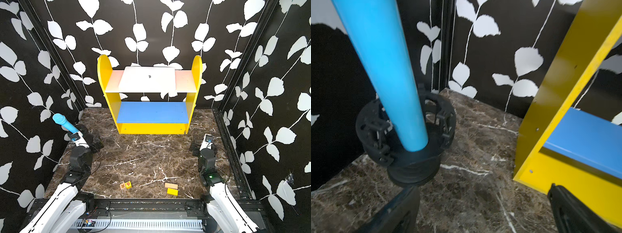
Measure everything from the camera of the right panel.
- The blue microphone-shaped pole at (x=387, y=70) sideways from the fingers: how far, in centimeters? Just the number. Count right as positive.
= -7.6
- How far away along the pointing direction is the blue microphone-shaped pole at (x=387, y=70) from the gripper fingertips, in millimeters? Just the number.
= 49
